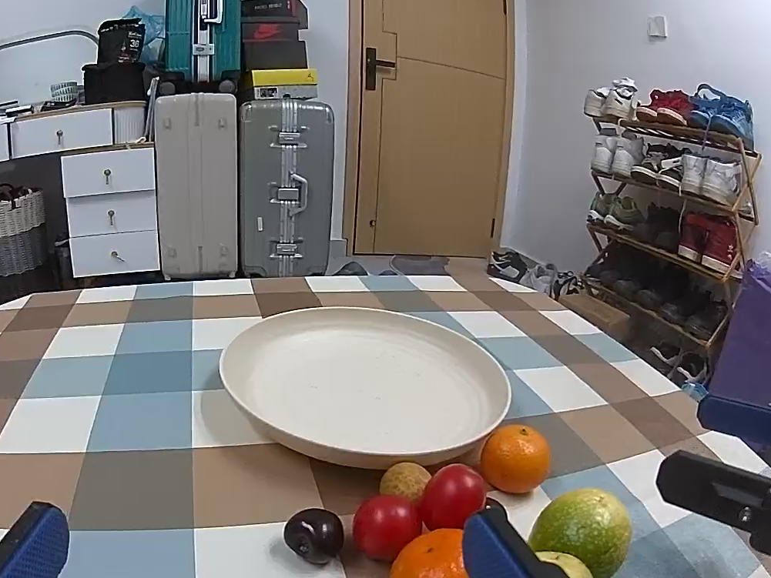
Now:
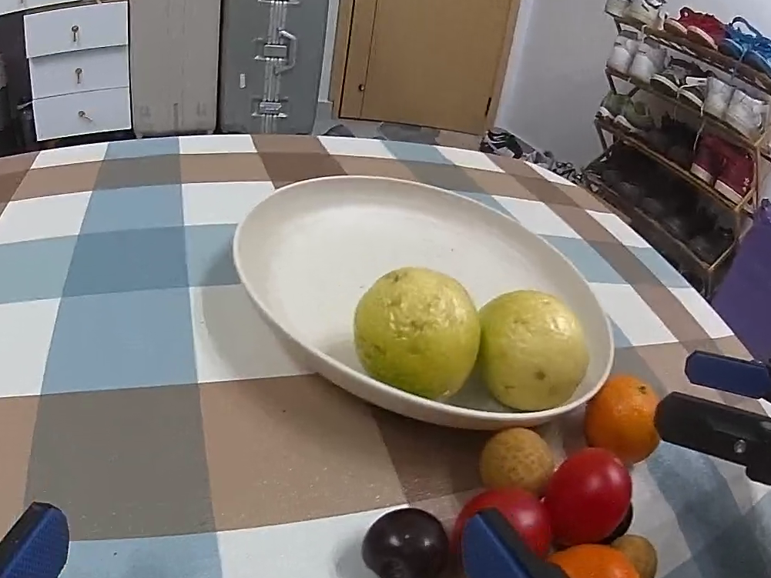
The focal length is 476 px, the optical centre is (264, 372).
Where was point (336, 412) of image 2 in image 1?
[284, 465]
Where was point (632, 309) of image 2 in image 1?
[562, 384]
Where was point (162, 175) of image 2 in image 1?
[179, 312]
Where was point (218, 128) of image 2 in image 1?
[240, 269]
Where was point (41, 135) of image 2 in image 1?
[77, 272]
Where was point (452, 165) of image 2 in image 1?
[416, 290]
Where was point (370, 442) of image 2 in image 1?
[305, 482]
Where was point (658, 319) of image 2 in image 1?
[590, 389]
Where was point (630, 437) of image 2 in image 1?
[511, 467]
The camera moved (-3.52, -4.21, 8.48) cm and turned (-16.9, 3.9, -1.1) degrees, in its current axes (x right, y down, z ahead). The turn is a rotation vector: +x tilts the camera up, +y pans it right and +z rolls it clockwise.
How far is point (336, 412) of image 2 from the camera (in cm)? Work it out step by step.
Match in image 1: (284, 465)
Lens distortion: small
Corrected for the turn = (284, 465) rotated by (16.9, -3.9, 1.1) degrees = (251, 323)
Shift in y = 323 - 412 = -89 px
Pixels from centre = 323 - 372 = -49 px
Depth = (focal length * move down - pixels from centre * move ahead) / shift = (476 * (-4.21) - (-49) * 8.48) / (-89) = (-2003.96 - (-415.52)) / (-89) = -1588.44 / (-89) = 17.8 cm
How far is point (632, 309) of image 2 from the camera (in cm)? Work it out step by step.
Match in image 1: (562, 384)
Lens distortion: too large to triangulate
Depth ≈ 26.0 cm
